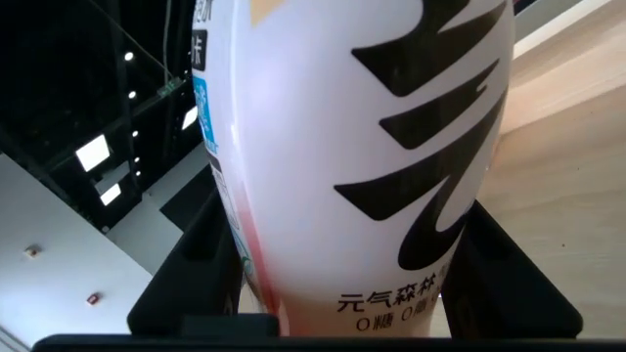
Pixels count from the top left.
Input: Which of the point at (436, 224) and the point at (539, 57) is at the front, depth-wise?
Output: The point at (436, 224).
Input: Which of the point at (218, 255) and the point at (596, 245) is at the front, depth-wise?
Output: The point at (218, 255).
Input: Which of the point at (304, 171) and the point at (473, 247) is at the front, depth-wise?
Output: The point at (304, 171).
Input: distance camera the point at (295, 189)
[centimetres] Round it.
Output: ~6 centimeters.
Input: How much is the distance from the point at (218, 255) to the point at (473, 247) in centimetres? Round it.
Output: ~7 centimeters.
